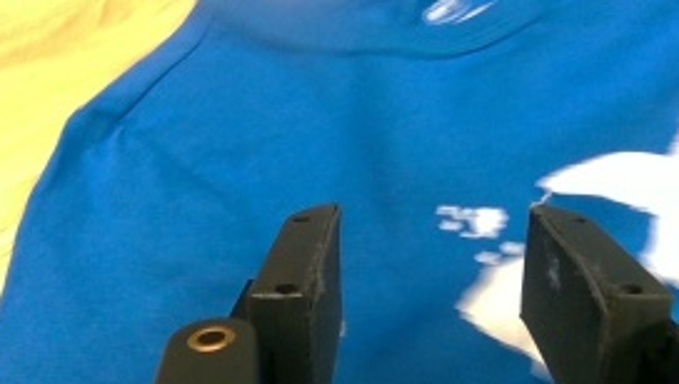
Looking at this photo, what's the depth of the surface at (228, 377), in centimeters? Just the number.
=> 6.2
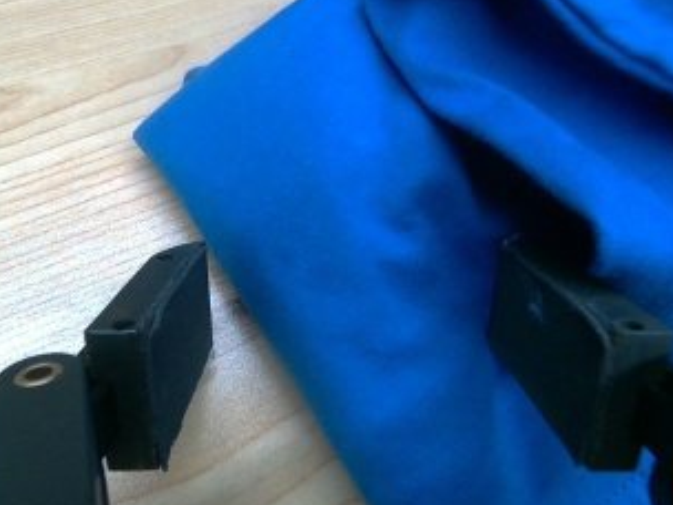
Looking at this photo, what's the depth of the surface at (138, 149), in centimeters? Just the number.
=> 12.6
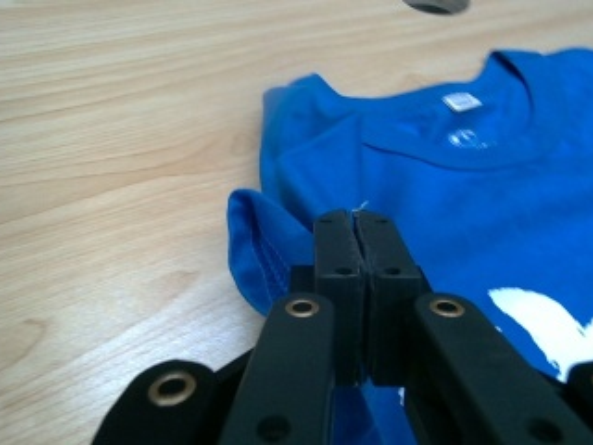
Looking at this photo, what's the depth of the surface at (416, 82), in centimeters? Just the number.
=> 21.9
